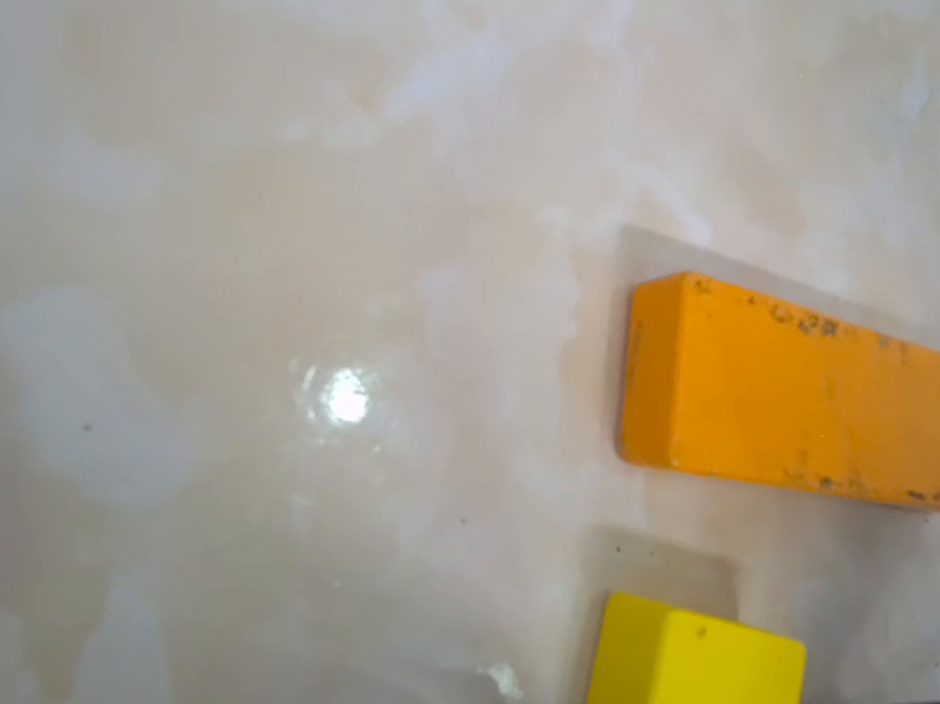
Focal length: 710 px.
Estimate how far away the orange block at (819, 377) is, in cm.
11.5
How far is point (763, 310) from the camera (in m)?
0.112
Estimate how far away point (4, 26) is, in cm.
7.7
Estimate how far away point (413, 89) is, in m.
0.100
